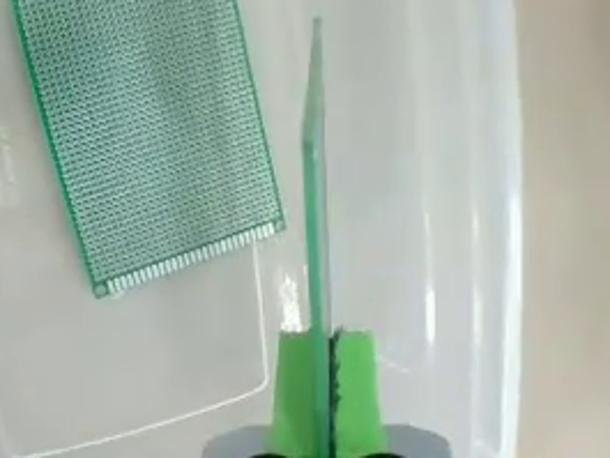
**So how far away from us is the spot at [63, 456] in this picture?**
~31.4 centimeters.

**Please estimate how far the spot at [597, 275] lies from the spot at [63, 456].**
~28.4 centimeters.

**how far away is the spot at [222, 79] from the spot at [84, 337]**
~11.0 centimeters.

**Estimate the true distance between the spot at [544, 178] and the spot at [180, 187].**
~18.3 centimeters.

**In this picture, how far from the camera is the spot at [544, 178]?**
~39.0 centimeters.

